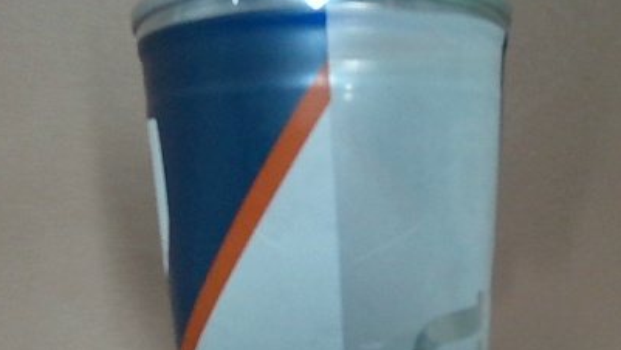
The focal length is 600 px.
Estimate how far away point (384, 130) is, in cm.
9.3
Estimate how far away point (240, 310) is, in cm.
9.9
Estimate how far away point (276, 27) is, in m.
0.087
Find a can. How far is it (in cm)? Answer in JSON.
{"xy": [322, 96], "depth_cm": 9.0}
